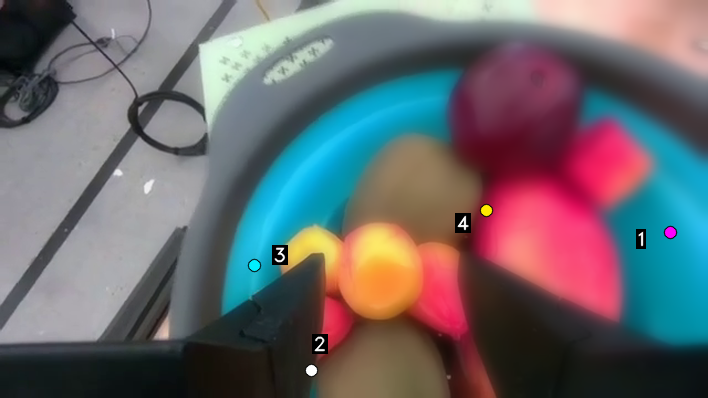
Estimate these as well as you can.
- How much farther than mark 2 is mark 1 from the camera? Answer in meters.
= 0.044
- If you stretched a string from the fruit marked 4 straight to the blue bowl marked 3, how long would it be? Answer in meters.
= 0.095
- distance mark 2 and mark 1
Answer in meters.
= 0.139
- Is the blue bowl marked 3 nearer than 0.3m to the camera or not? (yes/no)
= Yes.
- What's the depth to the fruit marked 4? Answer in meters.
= 0.144
